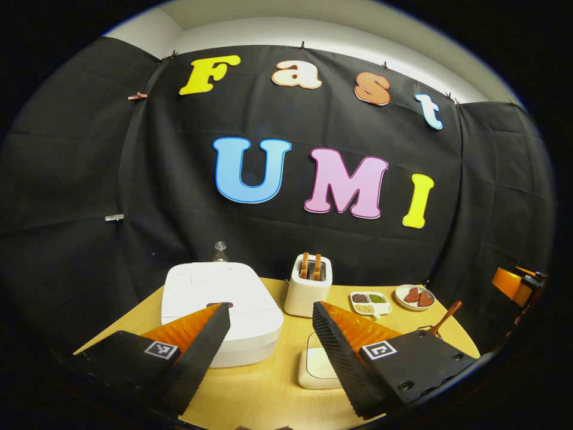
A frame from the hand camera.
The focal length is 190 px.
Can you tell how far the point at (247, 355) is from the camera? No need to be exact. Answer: roughly 261 millimeters
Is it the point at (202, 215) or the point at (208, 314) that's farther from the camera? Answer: the point at (202, 215)
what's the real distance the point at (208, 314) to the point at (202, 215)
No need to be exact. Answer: roughly 721 millimeters
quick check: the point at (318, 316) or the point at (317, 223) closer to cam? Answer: the point at (318, 316)
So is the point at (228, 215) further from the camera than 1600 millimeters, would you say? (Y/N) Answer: N
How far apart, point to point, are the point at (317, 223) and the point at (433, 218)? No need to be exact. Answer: roughly 631 millimeters
